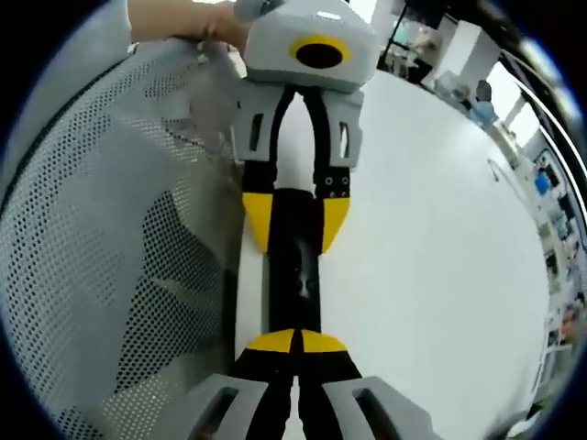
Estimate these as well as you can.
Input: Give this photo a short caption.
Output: Two yellow-tipped grippers at a black object
Input: Identify whichever of the surface at (x=327, y=83) and the surface at (x=405, y=174) lies farther from the camera.
Output: Looks like the surface at (x=405, y=174).
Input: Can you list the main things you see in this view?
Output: I see two grippers with yellow tips, a long black object, a grey mesh container and a white table.
Input: is the surface at (x=348, y=277) further away than 20 centimeters from cam
Write 1 for yes and 0 for no.
Output: 0
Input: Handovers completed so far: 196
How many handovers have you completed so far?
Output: 196 handovers
Input: What depth does the camera see the point @ (x=295, y=275) at (centimetres)?
Output: 13.7 centimeters, roughly.
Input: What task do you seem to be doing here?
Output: It looks like a long black object is being handled between two grippers, perhaps passed from one to the other.
Input: Depth comparison between the surface at (x=385, y=215) and the surface at (x=432, y=192): which is farther?
Output: The surface at (x=432, y=192) is more distant.
